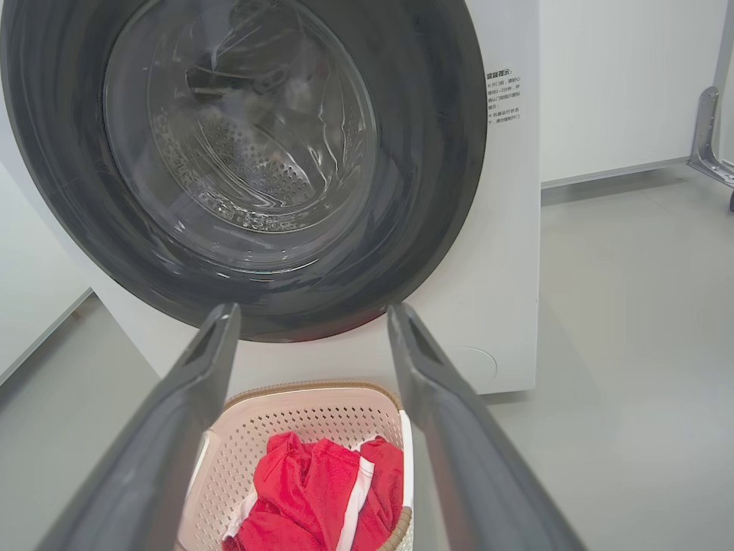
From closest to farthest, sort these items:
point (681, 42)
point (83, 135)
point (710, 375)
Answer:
point (83, 135) → point (710, 375) → point (681, 42)

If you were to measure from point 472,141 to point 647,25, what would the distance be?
31.14 inches

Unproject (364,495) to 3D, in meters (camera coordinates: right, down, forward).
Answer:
(-0.002, 0.267, 0.438)

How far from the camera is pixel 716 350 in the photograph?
61.2 centimetres

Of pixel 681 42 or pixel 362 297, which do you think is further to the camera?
pixel 681 42

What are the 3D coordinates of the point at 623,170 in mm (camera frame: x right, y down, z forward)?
(639, -261, 1016)

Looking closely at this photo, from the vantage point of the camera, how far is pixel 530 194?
1.454 ft

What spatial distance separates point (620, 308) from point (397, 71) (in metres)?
0.636

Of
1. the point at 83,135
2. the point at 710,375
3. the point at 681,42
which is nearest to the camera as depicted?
the point at 83,135

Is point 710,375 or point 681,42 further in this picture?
point 681,42

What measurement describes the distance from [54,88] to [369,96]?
322 mm

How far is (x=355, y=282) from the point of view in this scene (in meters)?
0.463

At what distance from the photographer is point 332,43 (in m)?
0.366

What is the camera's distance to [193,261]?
48.1cm

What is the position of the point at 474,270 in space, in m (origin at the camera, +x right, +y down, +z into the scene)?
(0.134, -0.005, 0.490)

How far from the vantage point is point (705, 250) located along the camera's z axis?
2.698ft

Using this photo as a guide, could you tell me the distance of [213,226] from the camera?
0.484 metres

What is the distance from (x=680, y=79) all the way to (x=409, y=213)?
909mm

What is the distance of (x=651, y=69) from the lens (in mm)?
910

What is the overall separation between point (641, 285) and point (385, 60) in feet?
2.298

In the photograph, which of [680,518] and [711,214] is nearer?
[680,518]

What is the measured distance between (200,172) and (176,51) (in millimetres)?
130

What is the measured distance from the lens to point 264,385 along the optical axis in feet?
1.929
